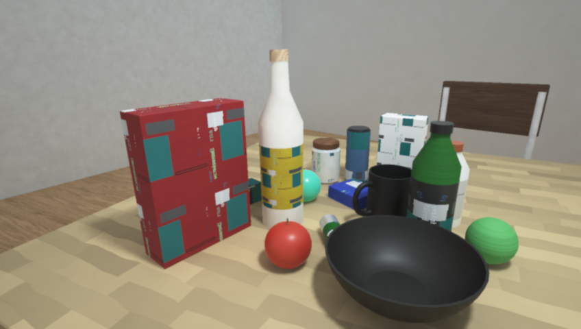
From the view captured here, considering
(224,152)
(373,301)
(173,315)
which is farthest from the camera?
(224,152)

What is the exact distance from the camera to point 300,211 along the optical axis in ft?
1.908

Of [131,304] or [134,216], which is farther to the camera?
[134,216]

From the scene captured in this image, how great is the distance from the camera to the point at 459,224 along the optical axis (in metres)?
0.581

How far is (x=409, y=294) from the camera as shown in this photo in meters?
0.412

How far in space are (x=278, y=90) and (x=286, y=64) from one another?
42mm

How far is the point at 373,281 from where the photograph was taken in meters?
0.436

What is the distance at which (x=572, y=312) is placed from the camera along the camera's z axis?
385 millimetres

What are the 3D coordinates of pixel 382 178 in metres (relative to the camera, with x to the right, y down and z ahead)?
(0.154, 0.023, 0.543)

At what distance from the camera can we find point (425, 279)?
43.5 centimetres

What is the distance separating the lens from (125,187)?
2.590m

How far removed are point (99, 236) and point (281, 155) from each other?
0.346 m

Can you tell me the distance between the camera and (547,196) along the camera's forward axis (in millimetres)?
689

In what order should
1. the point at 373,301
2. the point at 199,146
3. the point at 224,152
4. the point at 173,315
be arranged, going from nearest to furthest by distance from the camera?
the point at 373,301
the point at 173,315
the point at 199,146
the point at 224,152

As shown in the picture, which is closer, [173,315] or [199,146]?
[173,315]

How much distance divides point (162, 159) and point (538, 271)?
1.786 feet

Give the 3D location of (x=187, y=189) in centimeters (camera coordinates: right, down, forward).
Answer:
(-15.0, 3.6, 47.3)

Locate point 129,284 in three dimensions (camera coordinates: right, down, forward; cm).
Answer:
(-21.9, 16.4, 44.4)

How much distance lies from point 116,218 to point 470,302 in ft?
1.954

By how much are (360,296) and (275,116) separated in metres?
0.292

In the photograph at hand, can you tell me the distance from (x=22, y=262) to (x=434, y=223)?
621 millimetres

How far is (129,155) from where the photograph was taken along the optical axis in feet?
1.487
